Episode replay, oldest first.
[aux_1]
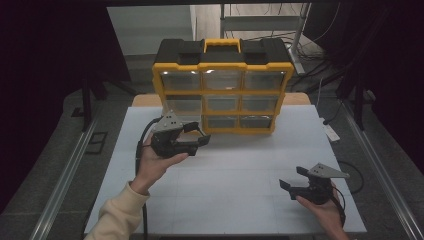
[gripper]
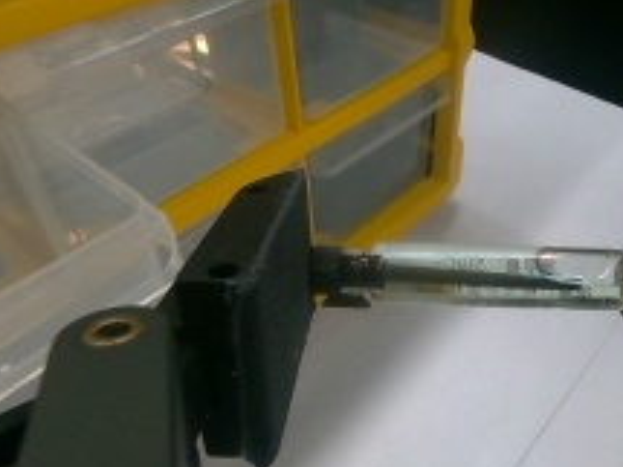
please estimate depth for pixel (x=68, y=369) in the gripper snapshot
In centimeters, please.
I'd say 7.4 centimetres.
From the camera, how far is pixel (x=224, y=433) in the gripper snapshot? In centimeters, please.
Roughly 8.7 centimetres.
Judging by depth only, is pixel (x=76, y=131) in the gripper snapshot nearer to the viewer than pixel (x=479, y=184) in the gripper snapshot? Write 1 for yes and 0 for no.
1
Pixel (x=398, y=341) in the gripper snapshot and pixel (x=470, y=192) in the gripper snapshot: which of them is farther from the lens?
Pixel (x=470, y=192) in the gripper snapshot is deeper.
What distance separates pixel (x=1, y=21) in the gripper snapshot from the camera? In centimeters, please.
Roughly 20.4 centimetres.
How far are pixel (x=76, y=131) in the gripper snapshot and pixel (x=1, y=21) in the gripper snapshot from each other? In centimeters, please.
Approximately 4.6 centimetres.
